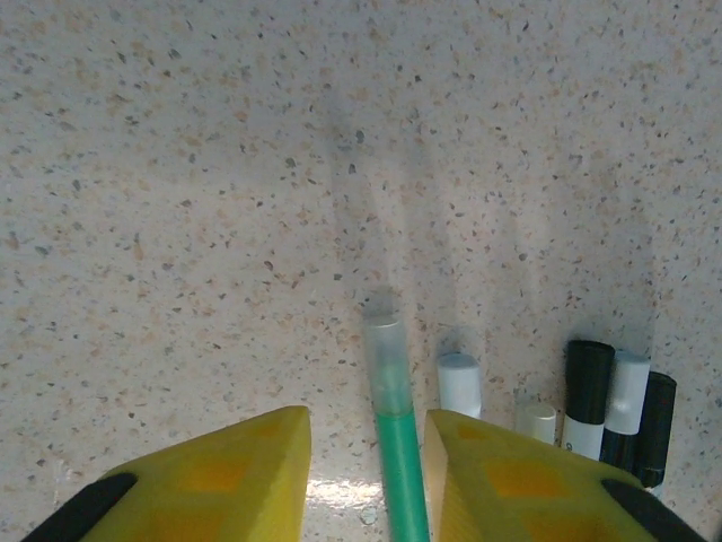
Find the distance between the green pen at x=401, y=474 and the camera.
16.9 cm
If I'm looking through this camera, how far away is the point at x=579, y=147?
17.1 cm
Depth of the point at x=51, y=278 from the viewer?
15.2 cm
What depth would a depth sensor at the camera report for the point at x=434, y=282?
17.1 cm
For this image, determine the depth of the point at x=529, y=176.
17.0 cm
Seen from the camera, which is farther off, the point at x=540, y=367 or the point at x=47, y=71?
the point at x=540, y=367
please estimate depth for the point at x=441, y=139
16.3 cm
